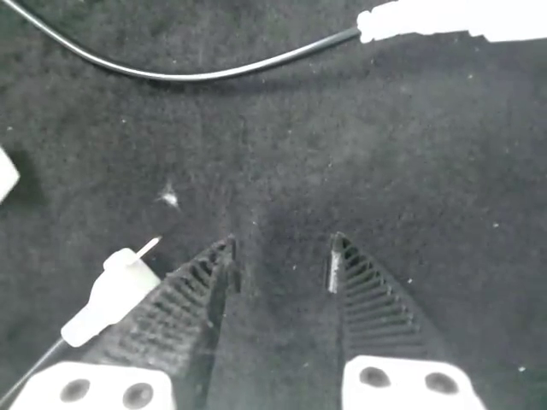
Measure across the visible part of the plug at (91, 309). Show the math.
Real span: about 4.0 cm
Edge pixels: (62, 338), (143, 261)
Span in pixels = sqrt((143 - 62)^2 + (338 - 261)^2) = 112 px
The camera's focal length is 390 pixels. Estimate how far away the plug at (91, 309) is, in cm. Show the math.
Depth = focal length * real span / span in pixels = 390 * 4.0 / 112 = 13.9 cm
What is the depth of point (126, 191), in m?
0.135
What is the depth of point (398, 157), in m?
0.125
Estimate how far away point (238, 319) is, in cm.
13.5
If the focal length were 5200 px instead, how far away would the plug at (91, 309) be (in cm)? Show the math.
Depth = focal length * real span / span in pixels = 5200 * 4.0 / 112 = 185.7 cm
